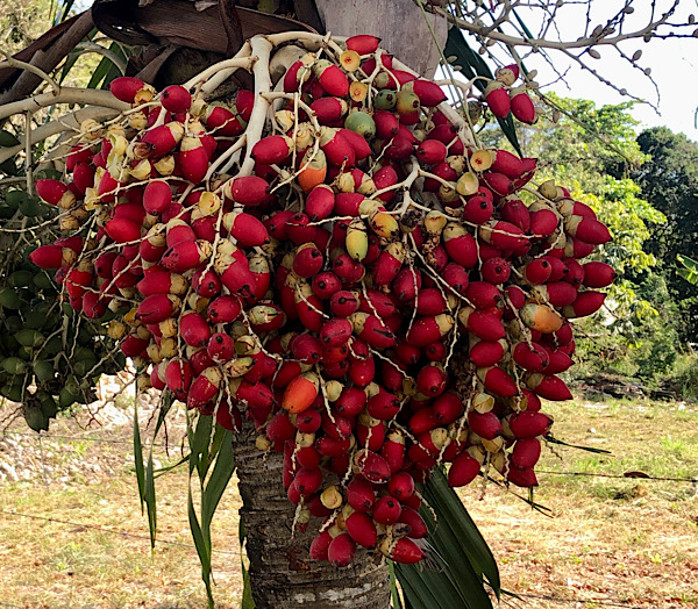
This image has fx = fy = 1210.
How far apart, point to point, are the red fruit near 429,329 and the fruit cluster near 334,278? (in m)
0.09
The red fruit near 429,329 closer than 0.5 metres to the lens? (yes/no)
No
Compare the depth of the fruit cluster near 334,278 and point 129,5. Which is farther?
point 129,5
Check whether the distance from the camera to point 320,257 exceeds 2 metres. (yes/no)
No
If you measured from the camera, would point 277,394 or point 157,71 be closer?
point 277,394
